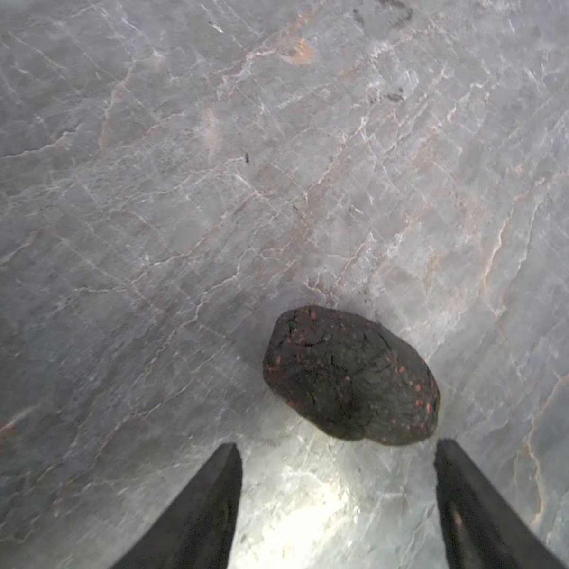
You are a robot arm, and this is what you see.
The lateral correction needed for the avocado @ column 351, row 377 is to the right.
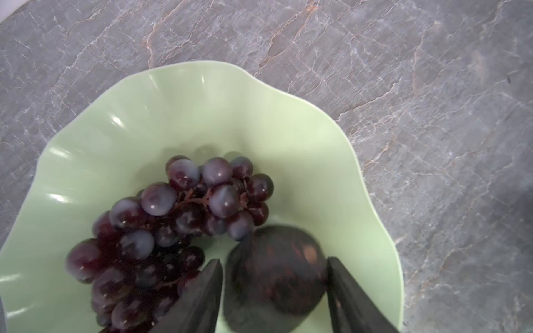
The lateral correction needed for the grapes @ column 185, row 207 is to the left.
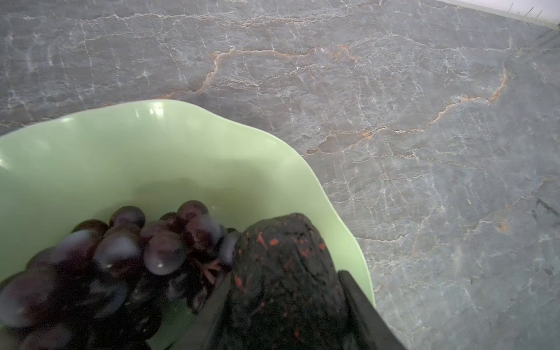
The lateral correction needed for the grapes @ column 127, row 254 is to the left.
